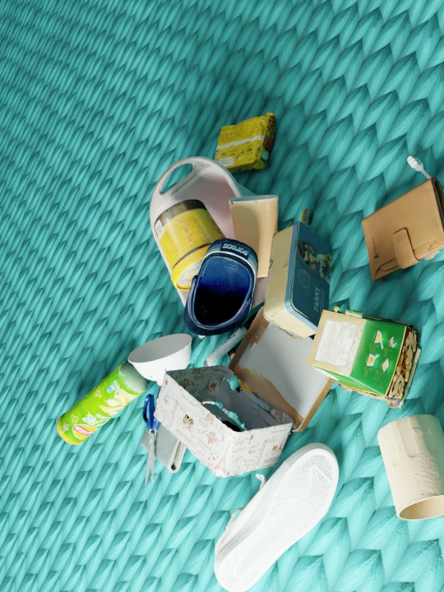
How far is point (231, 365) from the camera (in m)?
1.234
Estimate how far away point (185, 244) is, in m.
1.184
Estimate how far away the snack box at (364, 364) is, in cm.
101.2
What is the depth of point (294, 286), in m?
1.087
